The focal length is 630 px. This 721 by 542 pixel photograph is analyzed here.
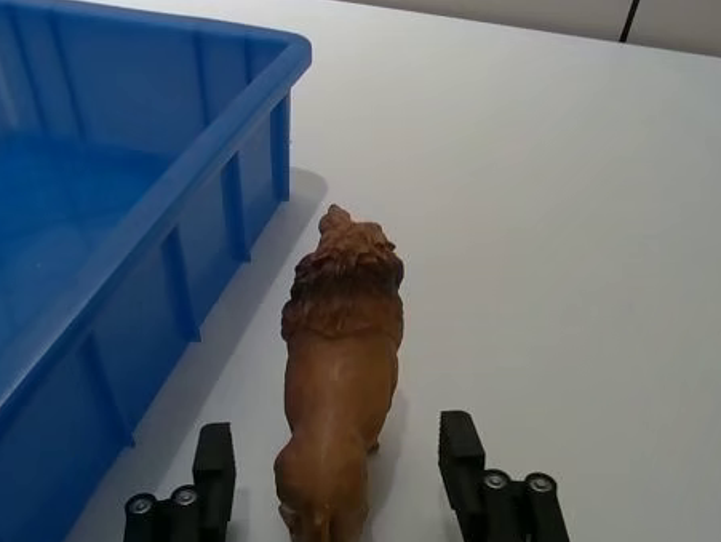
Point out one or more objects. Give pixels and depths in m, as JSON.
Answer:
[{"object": "flat white tabletop", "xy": [641, 215], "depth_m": 0.308}, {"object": "large bright blue plastic bin", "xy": [130, 35], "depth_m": 0.279}]

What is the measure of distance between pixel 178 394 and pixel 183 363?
0.013 metres

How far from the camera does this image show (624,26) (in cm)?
46.3

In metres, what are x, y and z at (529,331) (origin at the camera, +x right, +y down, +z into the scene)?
(0.065, 0.024, 0.248)

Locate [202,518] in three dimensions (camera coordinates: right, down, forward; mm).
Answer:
(-36, 57, 141)

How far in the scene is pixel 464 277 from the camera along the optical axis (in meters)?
0.269

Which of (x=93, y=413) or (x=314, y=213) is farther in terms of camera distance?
(x=314, y=213)

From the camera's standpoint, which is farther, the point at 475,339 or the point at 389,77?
the point at 389,77

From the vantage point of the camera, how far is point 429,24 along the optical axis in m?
0.465

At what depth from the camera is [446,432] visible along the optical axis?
0.164 meters

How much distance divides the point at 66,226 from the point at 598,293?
0.231 m

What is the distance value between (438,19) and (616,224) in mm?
246

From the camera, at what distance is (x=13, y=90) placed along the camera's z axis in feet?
1.018

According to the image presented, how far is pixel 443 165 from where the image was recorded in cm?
33.2

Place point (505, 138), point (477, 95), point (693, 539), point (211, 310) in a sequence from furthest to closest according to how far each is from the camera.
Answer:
point (477, 95), point (505, 138), point (211, 310), point (693, 539)

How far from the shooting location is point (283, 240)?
0.277 m

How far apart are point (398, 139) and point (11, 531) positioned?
265 millimetres

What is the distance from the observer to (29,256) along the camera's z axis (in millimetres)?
255
